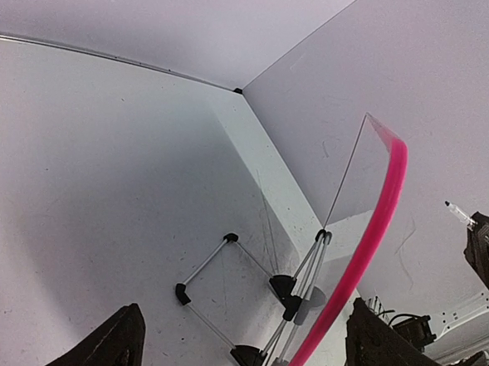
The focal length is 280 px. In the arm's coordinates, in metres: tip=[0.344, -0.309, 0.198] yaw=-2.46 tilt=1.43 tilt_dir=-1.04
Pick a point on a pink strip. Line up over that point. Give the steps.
Pink strip: at (380, 221)
Going straight down, the gripper lands at: (82, 364)
Offset right in the image ≈ 0.001 m
Offset up in the image ≈ 0.014 m
Image right, in the arm's axes = (cos(yaw), sin(yaw)) = (cos(-2.46), sin(-2.46)) = (-0.777, -0.630)
Image up, in the arm's axes = (-sin(yaw), cos(yaw)) = (0.630, -0.777)
Move = offset right × image right + offset up × image up = 0.001 × (-0.777, -0.630) + 0.014 × (0.630, -0.777) = (0.008, -0.012) m
Goal = tip + move = (0.344, -0.309) + (0.008, -0.012) = (0.352, -0.321) m
Distance to move = √(0.008² + (-0.012)²) = 0.014 m
Lined up already (within 0.02 m)? 0.014 < 0.02, so yes
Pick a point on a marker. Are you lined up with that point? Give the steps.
Marker: at (463, 217)
Going straight down, the gripper lands at: (82, 364)
Offset right in the image ≈ 0.189 m
Offset up in the image ≈ 0.107 m
Image right, in the arm's axes = (cos(yaw), sin(yaw)) = (cos(-2.46), sin(-2.46)) = (-0.777, -0.630)
Image up, in the arm's axes = (-sin(yaw), cos(yaw)) = (0.630, -0.777)
Move = offset right × image right + offset up × image up = 0.189 × (-0.777, -0.630) + 0.107 × (0.630, -0.777) = (-0.079, -0.202) m
Goal = tip + move = (0.344, -0.309) + (-0.079, -0.202) = (0.265, -0.511) m
Distance to move = √((-0.079)² + (-0.202)²) = 0.217 m
Lined up (within 0.02 m)? 0.217 ≥ 0.02, so no
